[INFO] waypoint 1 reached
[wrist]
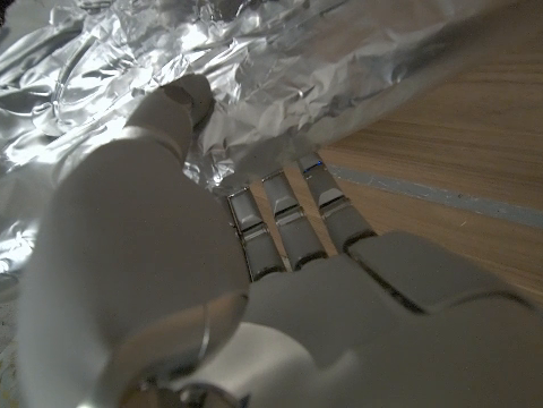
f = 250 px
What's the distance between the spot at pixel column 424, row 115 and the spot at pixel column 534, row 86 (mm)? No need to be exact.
62 mm
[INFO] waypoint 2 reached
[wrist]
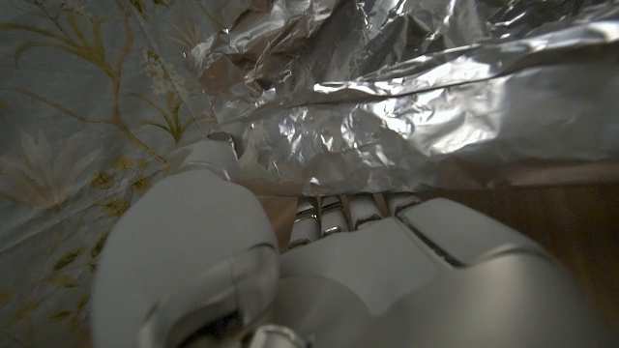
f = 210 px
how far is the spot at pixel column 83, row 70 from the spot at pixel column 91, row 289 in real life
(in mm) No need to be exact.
312 mm
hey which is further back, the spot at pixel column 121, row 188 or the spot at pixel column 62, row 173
the spot at pixel column 121, row 188
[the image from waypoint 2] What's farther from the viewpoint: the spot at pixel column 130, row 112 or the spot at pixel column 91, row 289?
the spot at pixel column 130, row 112
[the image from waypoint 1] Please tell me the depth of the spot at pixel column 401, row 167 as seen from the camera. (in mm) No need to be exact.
285 mm
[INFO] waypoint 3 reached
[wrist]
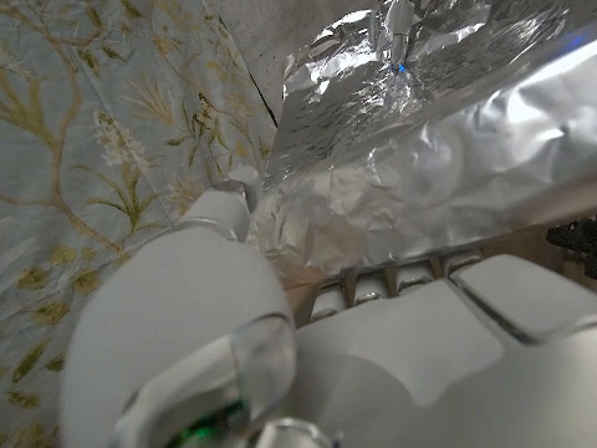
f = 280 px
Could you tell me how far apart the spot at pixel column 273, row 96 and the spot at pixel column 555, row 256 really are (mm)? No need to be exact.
867 mm
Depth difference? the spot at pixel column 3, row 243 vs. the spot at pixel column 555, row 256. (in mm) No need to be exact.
128 mm
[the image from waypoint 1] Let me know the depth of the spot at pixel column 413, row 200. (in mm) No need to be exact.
308 mm
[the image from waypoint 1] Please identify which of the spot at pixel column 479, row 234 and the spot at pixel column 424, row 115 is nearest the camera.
the spot at pixel column 424, row 115
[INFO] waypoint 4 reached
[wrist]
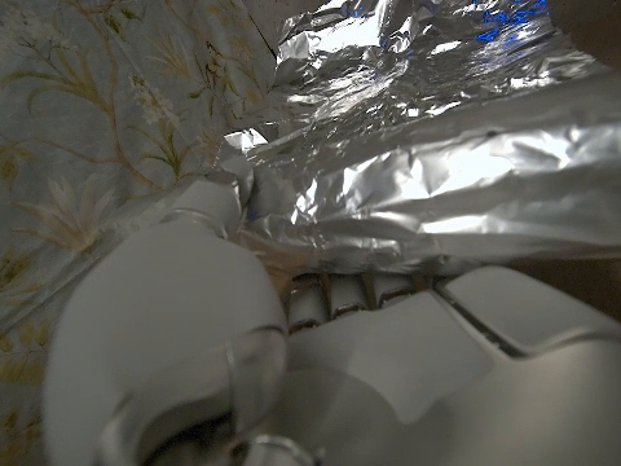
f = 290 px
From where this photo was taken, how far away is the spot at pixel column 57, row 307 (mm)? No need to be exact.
390 mm
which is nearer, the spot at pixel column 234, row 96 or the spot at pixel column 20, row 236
the spot at pixel column 20, row 236
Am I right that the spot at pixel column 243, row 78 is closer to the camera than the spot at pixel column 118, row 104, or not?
no
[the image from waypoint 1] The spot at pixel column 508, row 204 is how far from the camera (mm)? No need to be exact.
261 mm
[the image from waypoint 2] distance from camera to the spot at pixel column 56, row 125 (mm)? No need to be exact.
307 mm
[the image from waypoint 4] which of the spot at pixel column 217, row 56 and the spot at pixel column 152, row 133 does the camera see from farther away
the spot at pixel column 217, row 56
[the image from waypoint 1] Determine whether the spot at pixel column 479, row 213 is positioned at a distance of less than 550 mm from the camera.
yes
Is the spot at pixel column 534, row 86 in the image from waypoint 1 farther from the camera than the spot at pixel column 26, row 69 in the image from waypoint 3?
no
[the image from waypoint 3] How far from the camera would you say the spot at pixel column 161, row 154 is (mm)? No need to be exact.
553 mm
